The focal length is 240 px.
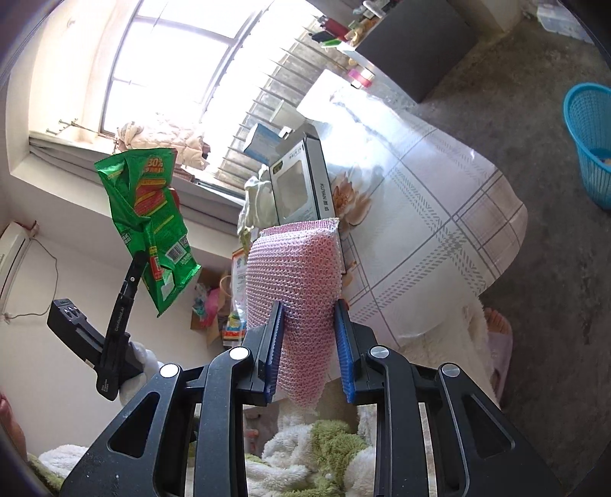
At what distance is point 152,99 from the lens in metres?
1.61

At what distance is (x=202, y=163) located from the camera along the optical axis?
1.77m

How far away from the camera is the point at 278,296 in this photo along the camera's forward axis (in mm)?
122

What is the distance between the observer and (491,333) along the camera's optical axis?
1.273ft

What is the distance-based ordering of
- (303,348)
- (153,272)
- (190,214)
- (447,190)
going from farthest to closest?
(190,214)
(153,272)
(447,190)
(303,348)

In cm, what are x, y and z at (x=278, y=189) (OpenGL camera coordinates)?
(-4.7, 8.8, -31.5)

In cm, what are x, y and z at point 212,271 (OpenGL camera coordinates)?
(-70.9, -13.3, -154.7)

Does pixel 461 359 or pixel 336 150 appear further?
pixel 336 150

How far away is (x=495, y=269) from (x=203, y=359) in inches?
74.06

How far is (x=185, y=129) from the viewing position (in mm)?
1713

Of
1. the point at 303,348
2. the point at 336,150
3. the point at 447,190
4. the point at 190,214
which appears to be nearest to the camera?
the point at 303,348

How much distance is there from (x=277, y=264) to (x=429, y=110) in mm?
1052

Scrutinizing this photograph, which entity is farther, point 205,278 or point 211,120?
point 211,120

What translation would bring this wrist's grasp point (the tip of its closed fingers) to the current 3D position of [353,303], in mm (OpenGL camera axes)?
(40, -15, -103)

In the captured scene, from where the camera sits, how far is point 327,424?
238mm

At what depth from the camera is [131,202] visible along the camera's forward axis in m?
0.21

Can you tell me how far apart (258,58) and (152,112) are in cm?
115.6

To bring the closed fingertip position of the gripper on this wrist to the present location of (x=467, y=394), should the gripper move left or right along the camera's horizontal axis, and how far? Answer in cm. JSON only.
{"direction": "right", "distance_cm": 4.8}

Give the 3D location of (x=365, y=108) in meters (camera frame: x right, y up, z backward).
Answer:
(0.085, 0.235, -0.322)

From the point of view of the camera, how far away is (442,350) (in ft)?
0.59

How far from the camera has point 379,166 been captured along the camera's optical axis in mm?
253

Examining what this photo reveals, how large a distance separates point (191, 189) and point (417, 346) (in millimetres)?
1532

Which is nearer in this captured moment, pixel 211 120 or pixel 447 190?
pixel 447 190

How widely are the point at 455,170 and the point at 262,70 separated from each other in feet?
7.52

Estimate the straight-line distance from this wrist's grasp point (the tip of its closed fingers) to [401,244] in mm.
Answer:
113

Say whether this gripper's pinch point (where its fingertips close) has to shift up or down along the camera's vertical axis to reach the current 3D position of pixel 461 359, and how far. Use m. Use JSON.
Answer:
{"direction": "down", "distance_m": 0.070}

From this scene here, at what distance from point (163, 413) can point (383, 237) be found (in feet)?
0.71
